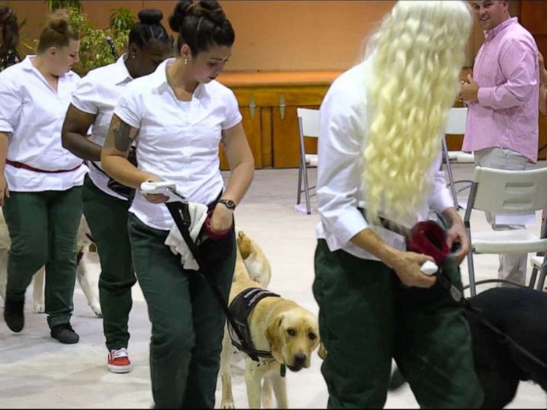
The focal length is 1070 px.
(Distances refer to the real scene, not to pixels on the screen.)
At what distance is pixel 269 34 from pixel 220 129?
9.26 m

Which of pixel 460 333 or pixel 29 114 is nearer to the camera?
pixel 460 333

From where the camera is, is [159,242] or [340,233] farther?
[159,242]

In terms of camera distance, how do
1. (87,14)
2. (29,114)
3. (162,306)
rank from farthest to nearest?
(87,14), (29,114), (162,306)

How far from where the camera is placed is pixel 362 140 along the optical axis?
2.36m

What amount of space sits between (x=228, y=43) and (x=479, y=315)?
1.01 meters

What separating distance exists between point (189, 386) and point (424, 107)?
46.1 inches

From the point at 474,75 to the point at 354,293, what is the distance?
328cm

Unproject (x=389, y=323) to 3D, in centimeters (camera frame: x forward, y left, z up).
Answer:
(242, -26, -27)

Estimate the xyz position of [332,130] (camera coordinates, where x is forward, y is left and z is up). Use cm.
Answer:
(236, -13, 16)

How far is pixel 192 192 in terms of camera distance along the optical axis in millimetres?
3031

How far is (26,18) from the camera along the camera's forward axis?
422 inches

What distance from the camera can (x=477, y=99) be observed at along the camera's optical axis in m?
5.30

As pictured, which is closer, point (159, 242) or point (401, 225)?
point (401, 225)

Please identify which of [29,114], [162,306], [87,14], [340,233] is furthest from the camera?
[87,14]

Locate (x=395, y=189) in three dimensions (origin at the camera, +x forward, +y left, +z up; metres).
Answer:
(2.36, -0.27, 0.03)

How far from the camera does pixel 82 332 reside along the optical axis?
4879 millimetres

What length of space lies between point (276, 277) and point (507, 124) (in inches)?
60.6

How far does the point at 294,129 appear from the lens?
1039cm

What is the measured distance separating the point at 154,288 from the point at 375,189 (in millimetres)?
838

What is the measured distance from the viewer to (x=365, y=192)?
2385 mm

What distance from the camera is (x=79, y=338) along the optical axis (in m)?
4.74

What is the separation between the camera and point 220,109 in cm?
310
